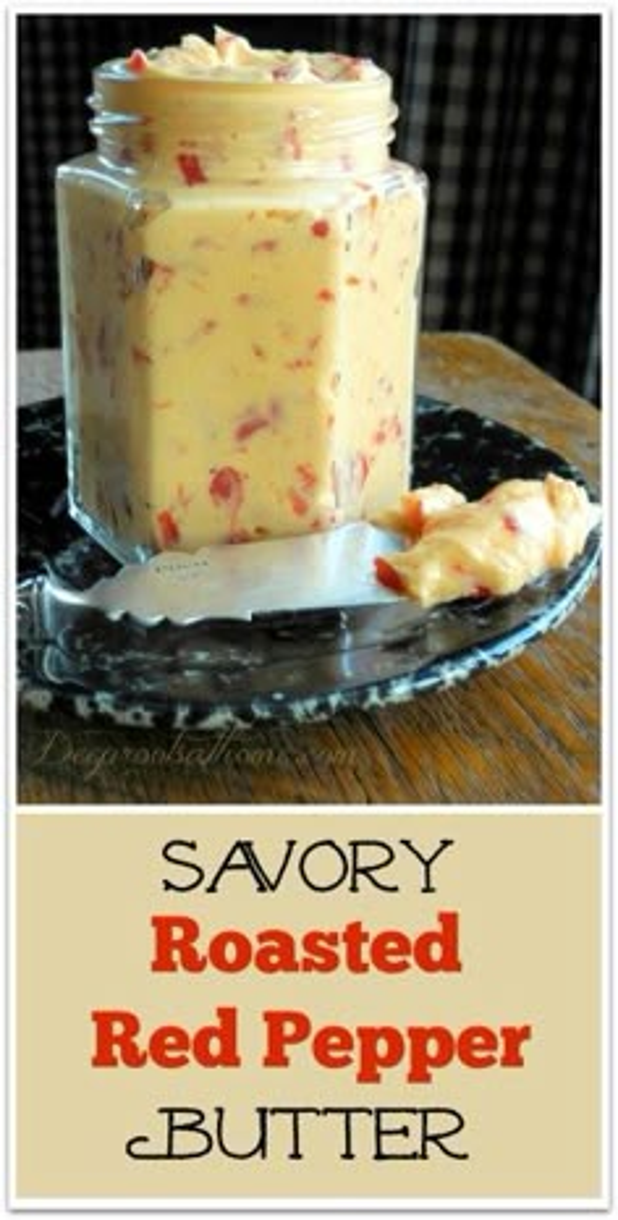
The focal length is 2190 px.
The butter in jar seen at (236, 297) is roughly 2.7 inches across.
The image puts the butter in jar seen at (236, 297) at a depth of 16.5 inches.
